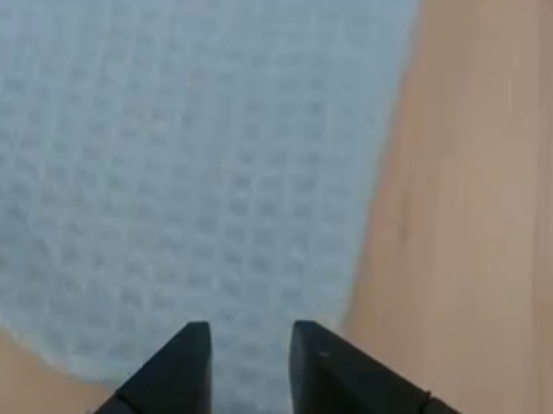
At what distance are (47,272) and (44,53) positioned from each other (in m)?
0.062

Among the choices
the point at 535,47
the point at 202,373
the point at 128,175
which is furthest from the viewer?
the point at 535,47

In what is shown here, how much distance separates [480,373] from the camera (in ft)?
0.526

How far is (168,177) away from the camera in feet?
0.509

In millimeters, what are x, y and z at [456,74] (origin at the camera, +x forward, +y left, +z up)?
(183, -51, 38)

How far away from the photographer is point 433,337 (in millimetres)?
161

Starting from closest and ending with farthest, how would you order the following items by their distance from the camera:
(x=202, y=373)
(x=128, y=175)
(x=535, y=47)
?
(x=202, y=373), (x=128, y=175), (x=535, y=47)

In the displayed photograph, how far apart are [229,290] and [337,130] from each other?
0.054 meters

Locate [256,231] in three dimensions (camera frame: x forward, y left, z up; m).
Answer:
(0.156, 0.006, -0.007)

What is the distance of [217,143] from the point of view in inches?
6.32

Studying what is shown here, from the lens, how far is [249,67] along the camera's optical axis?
168mm

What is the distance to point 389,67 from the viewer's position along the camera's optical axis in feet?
0.579

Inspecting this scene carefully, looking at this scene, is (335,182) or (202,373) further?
(335,182)

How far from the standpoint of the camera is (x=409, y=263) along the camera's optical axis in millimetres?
165

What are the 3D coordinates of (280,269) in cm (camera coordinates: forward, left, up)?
(15.4, 0.0, -1.6)

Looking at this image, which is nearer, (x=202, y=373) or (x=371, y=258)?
(x=202, y=373)

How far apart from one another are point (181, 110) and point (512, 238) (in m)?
0.099

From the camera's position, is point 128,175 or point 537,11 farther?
point 537,11

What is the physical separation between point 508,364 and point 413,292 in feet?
0.103

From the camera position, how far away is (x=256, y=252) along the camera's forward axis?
0.505ft

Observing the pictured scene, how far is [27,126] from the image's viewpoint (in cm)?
15.0

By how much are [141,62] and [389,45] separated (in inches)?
2.82

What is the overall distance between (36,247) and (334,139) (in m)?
0.085
